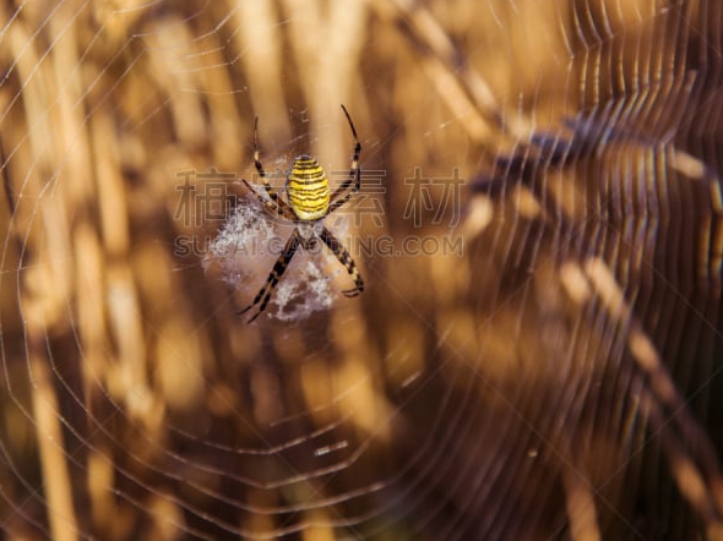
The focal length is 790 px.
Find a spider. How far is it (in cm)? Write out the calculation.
Pixel: (306, 214)
Endpoints: (250, 322), (341, 104)
Size in the image = √((341 − 250)² + (322 − 104)²) = 236 px
True size ≈ 4.3 cm
Distance from the camera = focal length × true size ÷ size in the image = 790 × 4.3 ÷ 236 = 14.4 cm
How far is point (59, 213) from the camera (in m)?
0.10
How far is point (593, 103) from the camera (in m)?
0.13
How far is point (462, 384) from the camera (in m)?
0.13
